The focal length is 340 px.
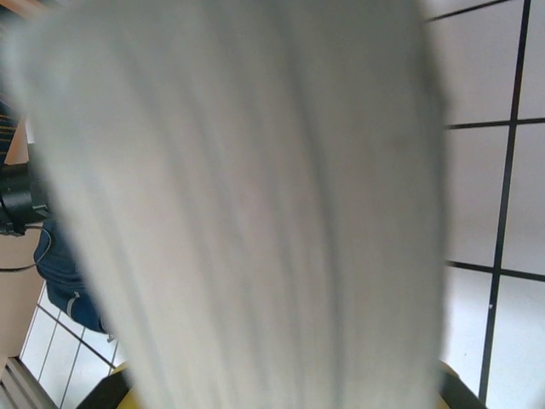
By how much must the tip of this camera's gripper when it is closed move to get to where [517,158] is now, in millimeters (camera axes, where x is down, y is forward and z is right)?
(-66, 124, 158)

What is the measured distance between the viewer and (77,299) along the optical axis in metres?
0.472

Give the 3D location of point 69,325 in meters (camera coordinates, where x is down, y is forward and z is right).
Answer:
(0.188, 0.531, -0.323)

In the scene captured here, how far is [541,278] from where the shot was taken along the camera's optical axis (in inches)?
7.64

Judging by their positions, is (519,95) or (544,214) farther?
(519,95)

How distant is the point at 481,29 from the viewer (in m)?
0.252

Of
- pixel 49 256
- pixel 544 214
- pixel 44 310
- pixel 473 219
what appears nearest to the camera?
pixel 544 214

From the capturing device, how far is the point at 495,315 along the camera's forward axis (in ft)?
0.664

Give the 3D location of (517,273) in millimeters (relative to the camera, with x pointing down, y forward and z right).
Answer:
(40, 201, 148)

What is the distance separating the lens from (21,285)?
0.637m

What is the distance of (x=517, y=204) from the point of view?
8.29 inches

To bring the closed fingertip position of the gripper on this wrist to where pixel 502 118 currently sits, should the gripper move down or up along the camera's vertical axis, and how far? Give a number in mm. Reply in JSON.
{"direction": "up", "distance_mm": 95}

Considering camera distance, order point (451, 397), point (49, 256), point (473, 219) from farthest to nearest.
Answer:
point (49, 256) > point (473, 219) > point (451, 397)

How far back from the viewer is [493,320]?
202mm

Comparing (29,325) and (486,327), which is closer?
(486,327)

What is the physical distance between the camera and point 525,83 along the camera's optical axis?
0.739ft

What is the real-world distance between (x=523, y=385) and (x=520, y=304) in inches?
1.73

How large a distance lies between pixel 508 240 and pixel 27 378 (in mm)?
722

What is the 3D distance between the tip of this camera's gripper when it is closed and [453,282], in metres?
0.174

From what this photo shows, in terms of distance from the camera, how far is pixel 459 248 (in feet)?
0.735

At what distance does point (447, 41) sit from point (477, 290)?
0.194 m

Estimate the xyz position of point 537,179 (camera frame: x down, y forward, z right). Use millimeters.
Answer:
(-18, 207, 165)

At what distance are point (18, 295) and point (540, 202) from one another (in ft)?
2.607

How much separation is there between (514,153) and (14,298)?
794mm

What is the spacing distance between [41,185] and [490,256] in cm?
33.4

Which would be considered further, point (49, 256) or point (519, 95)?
point (49, 256)

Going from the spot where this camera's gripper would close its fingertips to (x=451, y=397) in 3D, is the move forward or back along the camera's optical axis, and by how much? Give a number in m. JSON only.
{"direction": "back", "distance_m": 0.038}
